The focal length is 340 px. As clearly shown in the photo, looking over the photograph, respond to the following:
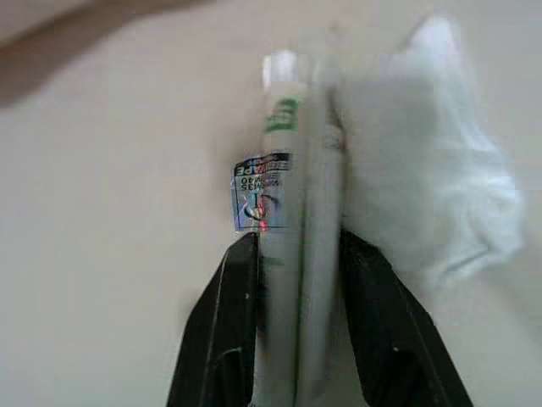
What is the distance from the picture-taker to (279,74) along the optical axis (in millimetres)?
100

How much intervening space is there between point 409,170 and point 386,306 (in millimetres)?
39

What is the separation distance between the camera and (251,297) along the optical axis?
0.238ft

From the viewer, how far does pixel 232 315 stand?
70mm

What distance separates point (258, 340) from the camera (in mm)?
85

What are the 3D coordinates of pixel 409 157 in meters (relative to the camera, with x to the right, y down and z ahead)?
(0.038, -0.011, 0.093)

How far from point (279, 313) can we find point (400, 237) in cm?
3.8

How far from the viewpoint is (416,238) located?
9.1cm

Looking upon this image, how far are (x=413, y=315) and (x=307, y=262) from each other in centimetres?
2.7

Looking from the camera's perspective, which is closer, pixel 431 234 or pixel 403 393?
pixel 403 393

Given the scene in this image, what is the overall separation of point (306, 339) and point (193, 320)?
29 mm

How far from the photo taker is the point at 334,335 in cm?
9.3

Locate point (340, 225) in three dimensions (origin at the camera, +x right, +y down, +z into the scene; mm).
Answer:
(19, 7, 93)

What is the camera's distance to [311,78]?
0.101 m

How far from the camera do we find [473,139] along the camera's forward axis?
3.66 inches
